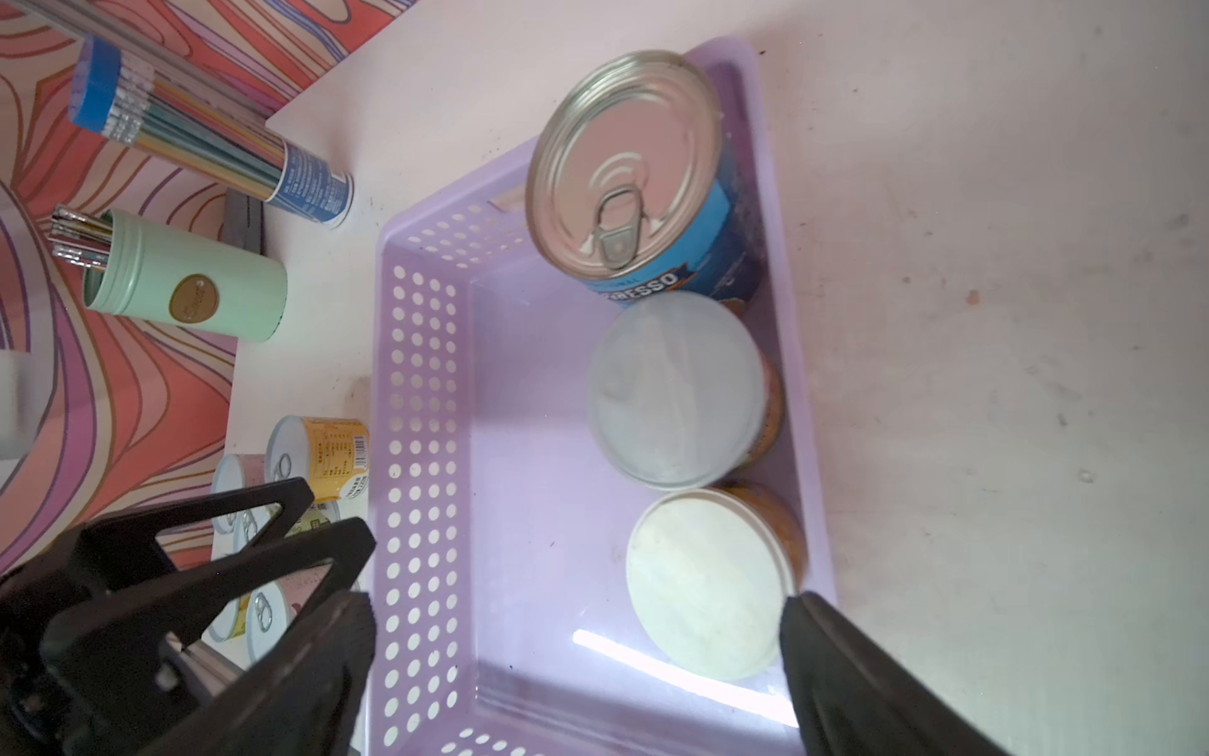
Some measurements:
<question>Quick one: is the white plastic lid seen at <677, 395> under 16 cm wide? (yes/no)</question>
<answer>Yes</answer>
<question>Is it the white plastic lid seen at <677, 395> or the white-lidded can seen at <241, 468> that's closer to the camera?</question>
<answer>white plastic lid</answer>
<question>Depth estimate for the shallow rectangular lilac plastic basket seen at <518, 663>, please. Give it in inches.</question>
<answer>11.8</answer>
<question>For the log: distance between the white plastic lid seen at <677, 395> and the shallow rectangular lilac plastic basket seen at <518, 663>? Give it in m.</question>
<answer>0.237</answer>
